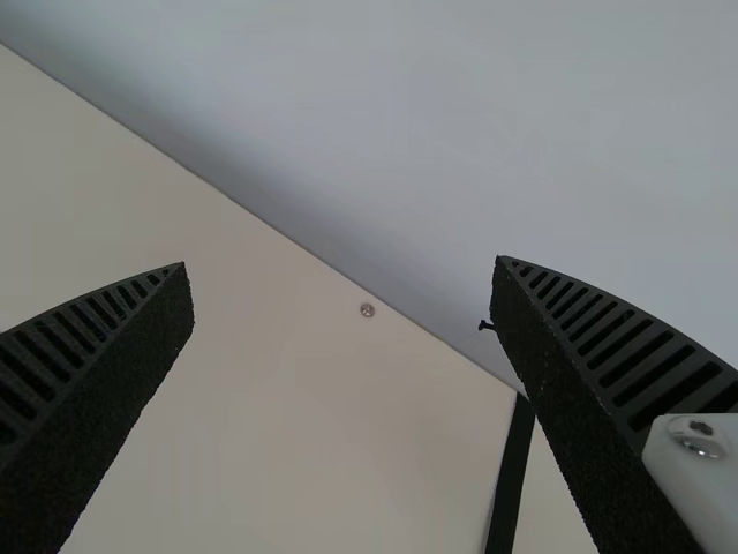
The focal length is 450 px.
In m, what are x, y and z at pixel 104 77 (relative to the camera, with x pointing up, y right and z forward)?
(0.199, -0.266, 0.449)

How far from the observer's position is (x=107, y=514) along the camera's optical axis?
26.3 cm

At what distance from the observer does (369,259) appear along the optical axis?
46.5cm

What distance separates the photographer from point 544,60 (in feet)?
0.95

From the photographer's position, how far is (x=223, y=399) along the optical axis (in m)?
0.33

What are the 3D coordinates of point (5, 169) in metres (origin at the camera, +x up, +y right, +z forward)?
(0.085, -0.287, 0.353)

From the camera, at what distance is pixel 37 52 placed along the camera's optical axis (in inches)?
18.21

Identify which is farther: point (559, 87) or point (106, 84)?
point (106, 84)

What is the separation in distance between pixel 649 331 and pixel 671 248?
0.32 m

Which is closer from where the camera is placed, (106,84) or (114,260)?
(114,260)

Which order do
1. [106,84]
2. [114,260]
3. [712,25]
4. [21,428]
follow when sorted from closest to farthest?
[21,428], [712,25], [114,260], [106,84]

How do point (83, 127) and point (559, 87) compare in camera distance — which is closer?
point (559, 87)

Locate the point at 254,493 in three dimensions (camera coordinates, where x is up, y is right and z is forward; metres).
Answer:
(-0.144, -0.077, 0.300)

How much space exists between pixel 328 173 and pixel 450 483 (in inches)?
11.26

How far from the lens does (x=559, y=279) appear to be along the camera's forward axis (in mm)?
101

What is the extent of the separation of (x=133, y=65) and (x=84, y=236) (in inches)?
7.41

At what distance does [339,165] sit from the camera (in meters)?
0.41

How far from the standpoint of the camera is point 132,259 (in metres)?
0.35

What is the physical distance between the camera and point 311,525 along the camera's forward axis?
0.30 m

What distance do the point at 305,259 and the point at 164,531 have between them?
0.778ft

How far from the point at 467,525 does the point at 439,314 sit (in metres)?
0.20

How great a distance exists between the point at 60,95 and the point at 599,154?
46.2 cm

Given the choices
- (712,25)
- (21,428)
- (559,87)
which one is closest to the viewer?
(21,428)
